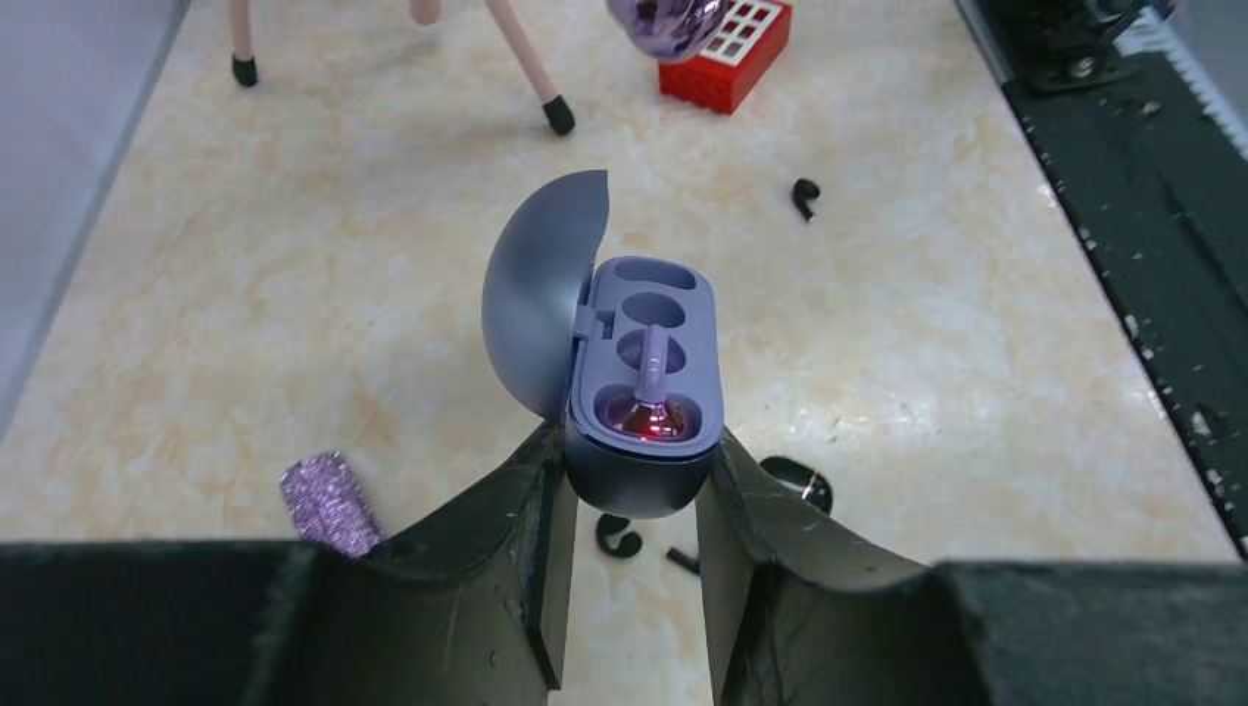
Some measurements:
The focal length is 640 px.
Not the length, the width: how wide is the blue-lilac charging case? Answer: 6.0 cm
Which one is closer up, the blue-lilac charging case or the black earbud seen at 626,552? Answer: the blue-lilac charging case
